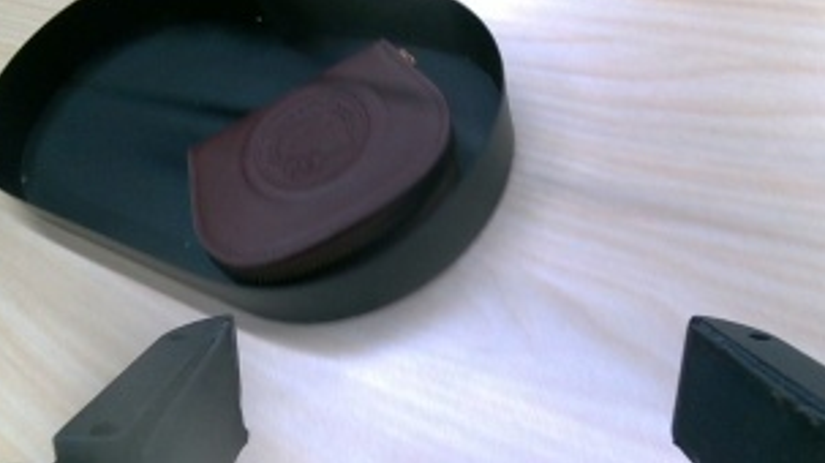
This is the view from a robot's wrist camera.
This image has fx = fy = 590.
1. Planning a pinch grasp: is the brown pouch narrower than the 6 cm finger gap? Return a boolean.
false
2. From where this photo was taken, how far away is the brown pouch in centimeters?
I'd estimate 22.1 cm.
